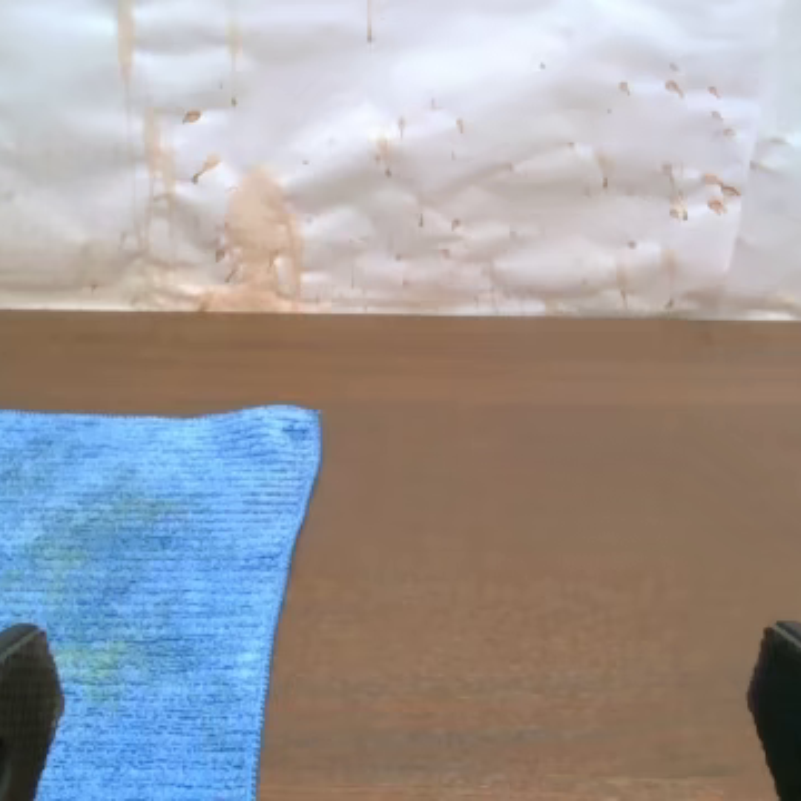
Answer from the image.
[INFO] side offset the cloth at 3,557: Left 20 cm
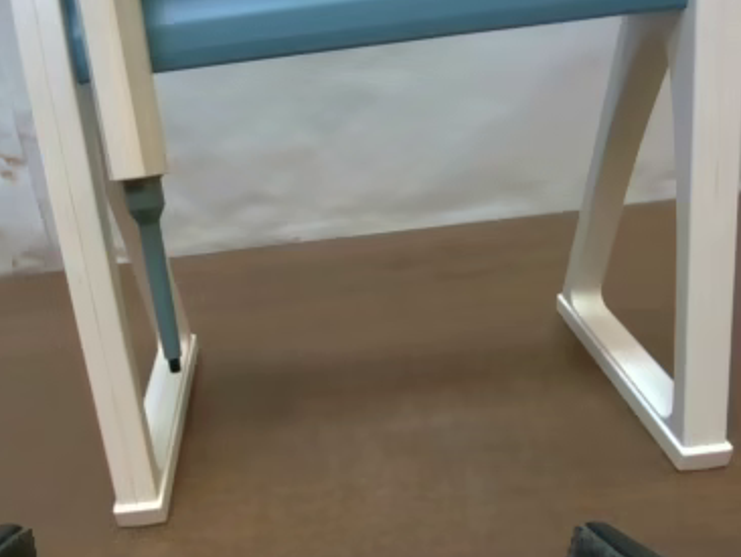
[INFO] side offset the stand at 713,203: Right 18 cm
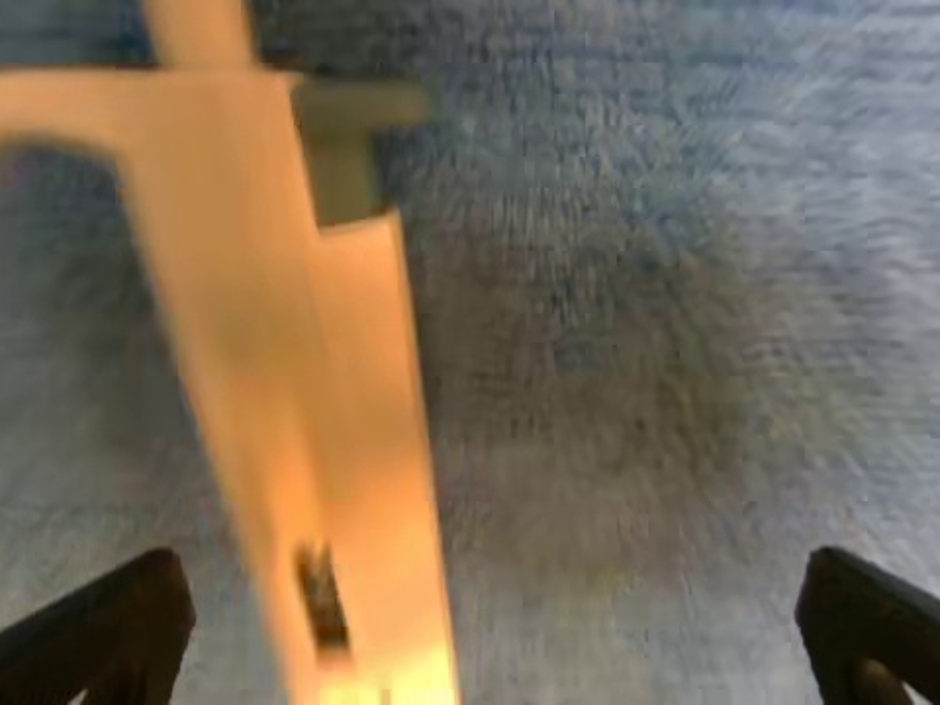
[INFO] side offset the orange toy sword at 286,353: Left 3 cm
